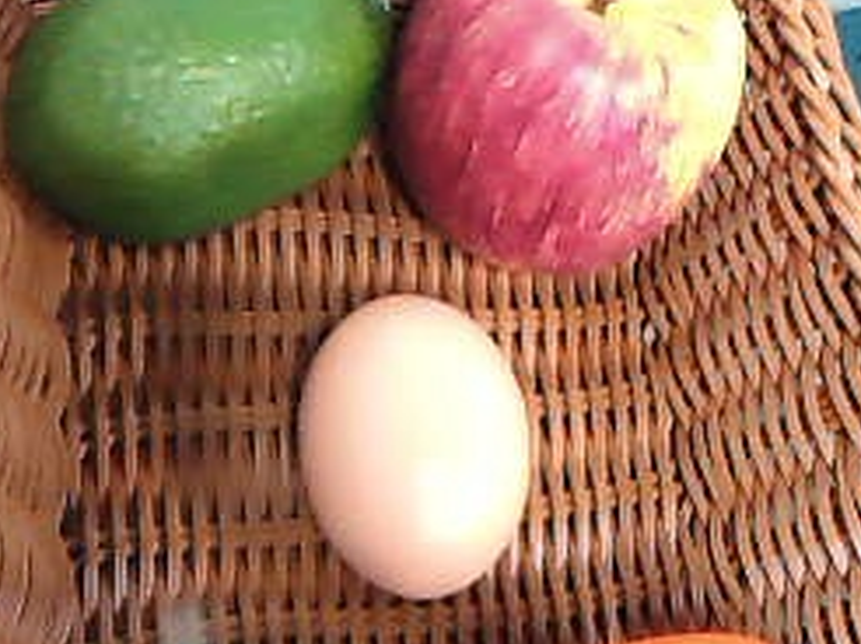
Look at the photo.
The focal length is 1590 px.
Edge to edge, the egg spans 42 millimetres.
